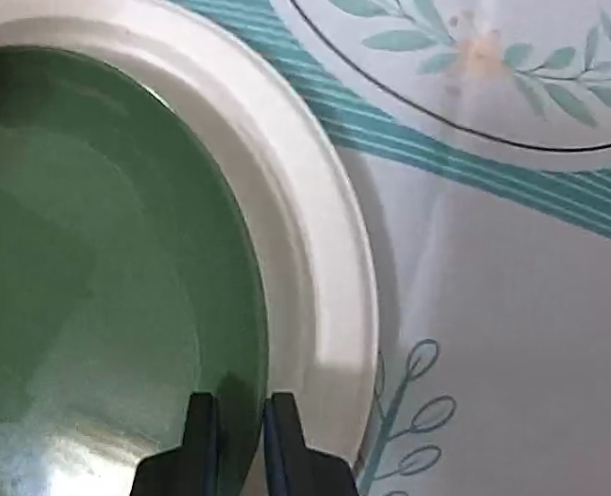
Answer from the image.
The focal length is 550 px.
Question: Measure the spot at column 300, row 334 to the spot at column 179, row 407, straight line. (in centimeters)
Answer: I'd say 3.7 centimetres.

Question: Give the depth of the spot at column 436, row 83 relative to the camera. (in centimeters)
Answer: I'd estimate 17.0 centimetres.

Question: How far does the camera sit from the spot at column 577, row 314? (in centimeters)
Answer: Approximately 15.9 centimetres.

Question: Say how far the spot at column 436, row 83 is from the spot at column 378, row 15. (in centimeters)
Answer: Straight line: 3.1 centimetres.

